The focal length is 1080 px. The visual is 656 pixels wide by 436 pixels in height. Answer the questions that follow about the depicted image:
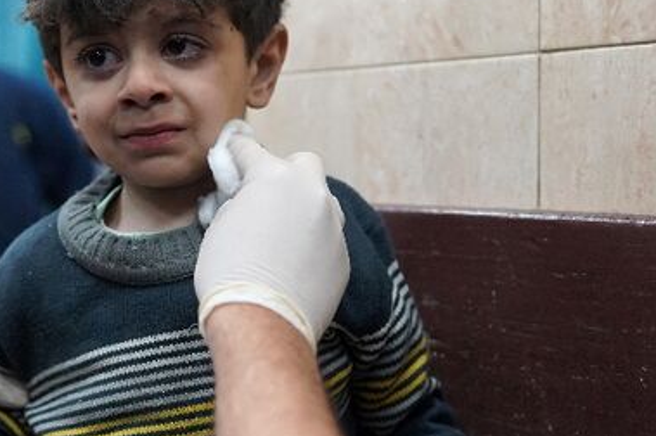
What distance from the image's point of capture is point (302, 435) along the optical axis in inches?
20.2

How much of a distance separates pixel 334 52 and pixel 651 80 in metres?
0.37

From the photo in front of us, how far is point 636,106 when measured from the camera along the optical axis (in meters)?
0.91

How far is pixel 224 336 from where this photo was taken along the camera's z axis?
23.8 inches

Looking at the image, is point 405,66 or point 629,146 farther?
point 405,66

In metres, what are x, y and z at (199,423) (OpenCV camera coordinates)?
(-0.09, 0.15, 0.78)

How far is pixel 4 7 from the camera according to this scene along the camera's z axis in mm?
4747

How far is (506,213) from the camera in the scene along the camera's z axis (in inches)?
36.4

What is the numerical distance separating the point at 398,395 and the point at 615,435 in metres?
0.17

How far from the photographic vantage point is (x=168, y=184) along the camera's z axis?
821 millimetres

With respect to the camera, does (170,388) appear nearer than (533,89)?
Yes

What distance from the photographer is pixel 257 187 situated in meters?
0.73

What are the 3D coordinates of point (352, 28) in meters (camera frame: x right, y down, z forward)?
(0.02, -0.20, 1.13)

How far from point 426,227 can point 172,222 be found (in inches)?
10.1

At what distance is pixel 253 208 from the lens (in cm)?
71

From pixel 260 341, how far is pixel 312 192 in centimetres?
17

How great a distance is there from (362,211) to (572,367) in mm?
202

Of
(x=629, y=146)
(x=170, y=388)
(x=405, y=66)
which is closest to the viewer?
(x=170, y=388)

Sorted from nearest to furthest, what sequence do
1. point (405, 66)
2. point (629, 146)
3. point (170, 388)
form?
point (170, 388), point (629, 146), point (405, 66)

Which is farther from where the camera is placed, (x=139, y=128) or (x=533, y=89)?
(x=533, y=89)

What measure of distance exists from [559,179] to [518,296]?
0.11 meters

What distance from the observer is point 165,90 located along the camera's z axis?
78cm

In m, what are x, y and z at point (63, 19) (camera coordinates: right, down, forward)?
(-0.20, -0.15, 0.79)
